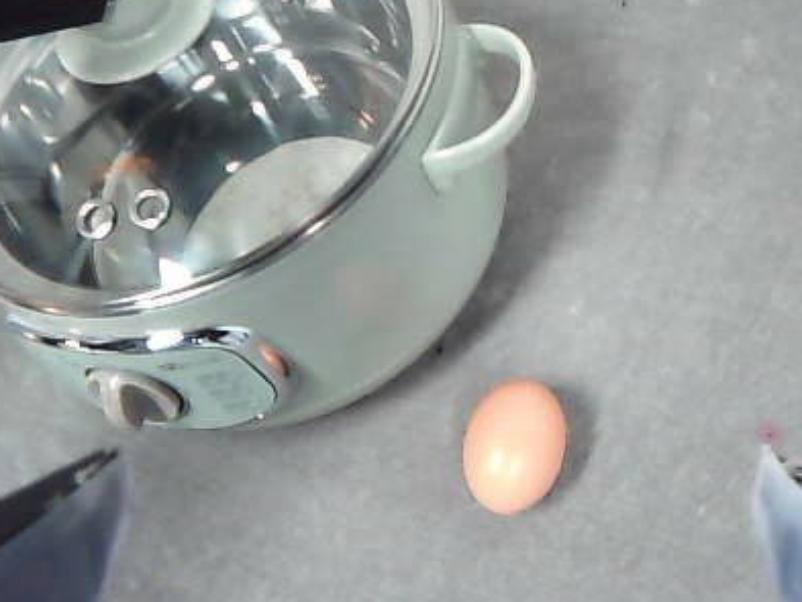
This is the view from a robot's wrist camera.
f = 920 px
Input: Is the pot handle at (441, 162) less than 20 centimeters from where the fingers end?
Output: no
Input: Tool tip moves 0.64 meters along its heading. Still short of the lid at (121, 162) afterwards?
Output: no
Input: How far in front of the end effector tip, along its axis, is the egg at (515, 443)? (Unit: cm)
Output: About 21.6 centimeters.
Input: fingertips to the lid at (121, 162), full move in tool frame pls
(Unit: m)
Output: In gripper coordinates, the offset from the fingertips to the lid at (121, 162) is 0.170 meters to the left, 0.032 meters down and 0.344 meters forward.
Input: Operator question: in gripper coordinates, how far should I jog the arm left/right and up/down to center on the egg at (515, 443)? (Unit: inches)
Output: Shift 0.9 inches to the right and 4.8 inches down.
